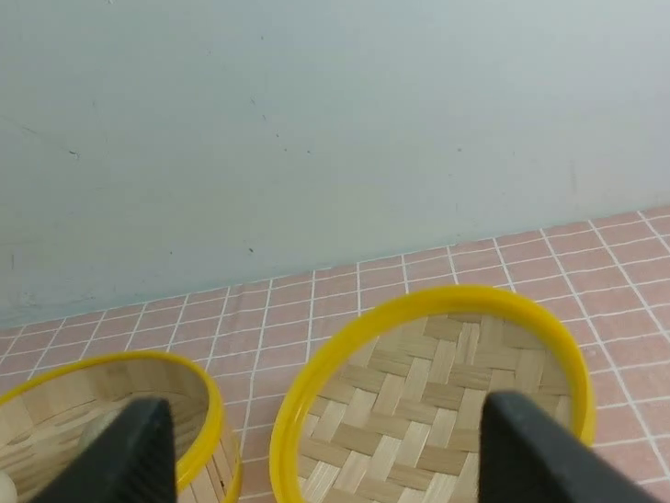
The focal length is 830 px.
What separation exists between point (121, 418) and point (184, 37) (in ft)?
2.350

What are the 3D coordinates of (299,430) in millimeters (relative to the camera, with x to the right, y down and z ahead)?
(-27, 133, 618)

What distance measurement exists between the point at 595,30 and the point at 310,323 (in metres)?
0.378

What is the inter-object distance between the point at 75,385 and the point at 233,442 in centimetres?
16.8

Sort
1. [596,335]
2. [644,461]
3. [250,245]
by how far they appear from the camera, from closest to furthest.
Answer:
[644,461] → [596,335] → [250,245]

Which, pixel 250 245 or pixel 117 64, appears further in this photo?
pixel 250 245

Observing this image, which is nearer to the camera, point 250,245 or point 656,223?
point 656,223

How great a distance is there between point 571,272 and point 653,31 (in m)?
0.232

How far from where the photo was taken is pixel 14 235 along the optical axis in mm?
885

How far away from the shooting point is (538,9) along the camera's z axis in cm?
76.8

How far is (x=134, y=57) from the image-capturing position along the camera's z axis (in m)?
0.788

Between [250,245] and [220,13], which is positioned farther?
[250,245]

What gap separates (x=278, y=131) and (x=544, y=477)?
0.752 metres

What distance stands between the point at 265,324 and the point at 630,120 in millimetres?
404

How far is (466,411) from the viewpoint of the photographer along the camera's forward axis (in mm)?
580

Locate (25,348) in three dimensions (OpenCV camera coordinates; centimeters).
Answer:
(-33.4, 10.4, 88.6)

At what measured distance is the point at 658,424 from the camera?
0.579 m

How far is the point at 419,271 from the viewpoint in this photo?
84.8cm

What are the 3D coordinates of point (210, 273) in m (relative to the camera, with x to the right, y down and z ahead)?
(-0.137, 0.024, 0.907)

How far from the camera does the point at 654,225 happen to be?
826 millimetres

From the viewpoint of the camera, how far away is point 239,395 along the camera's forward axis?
716mm

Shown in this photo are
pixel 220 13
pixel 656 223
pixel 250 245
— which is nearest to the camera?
pixel 220 13

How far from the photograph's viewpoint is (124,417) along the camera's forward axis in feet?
0.350
